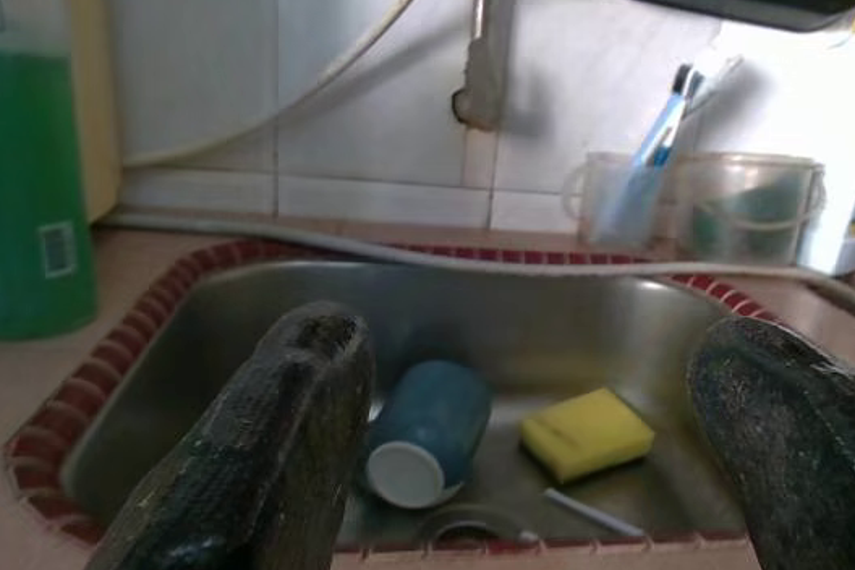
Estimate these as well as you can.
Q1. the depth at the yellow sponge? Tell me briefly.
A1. It's about 52.0cm away.

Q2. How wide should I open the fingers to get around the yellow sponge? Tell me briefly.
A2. I'd say 9.8cm.

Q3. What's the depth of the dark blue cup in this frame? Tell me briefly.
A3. 43.8cm or so.

